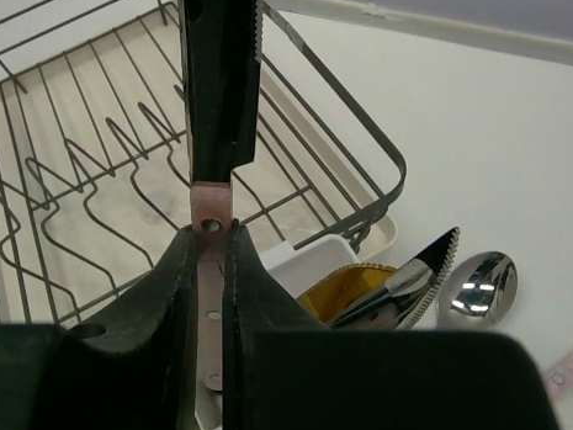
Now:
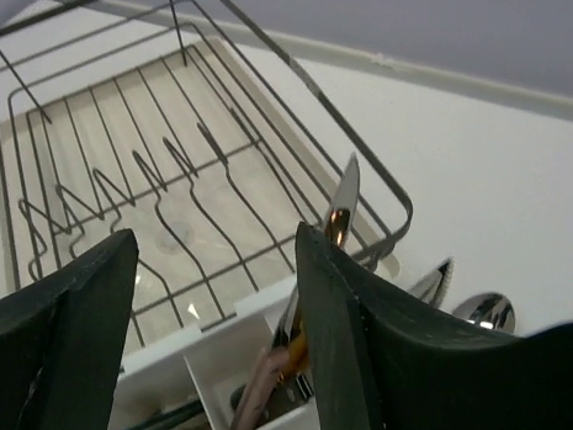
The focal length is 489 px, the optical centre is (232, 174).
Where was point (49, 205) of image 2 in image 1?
[26, 180]
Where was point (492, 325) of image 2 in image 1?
[493, 288]
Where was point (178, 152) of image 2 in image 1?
[156, 117]
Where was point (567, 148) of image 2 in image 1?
[569, 95]
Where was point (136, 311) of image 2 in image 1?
[119, 287]
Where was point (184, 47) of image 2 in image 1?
[162, 5]
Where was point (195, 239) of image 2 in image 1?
[179, 208]
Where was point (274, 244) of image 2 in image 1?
[261, 210]
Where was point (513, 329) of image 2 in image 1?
[515, 290]
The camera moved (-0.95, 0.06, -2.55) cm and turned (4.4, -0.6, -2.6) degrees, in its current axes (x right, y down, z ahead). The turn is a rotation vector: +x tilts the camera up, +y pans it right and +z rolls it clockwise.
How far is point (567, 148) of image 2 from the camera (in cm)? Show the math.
Same point in image 1: (569, 95)
Lens distortion: small
Without the rotation = (569, 95) rotated by (-4.4, 0.6, 2.6) degrees = (576, 148)
Disparity in x = 576 - 567 = 9 px, too small to triangulate
Depth by eye ~ 44.6 cm
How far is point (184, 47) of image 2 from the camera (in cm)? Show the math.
Same point in image 1: (162, 5)
Lens distortion: small
Without the rotation = (162, 5) rotated by (-4.4, 0.6, 2.6) degrees = (175, 43)
Disparity in x = 175 - 184 = -9 px, too small to triangulate
Depth by eye ~ 58.1 cm
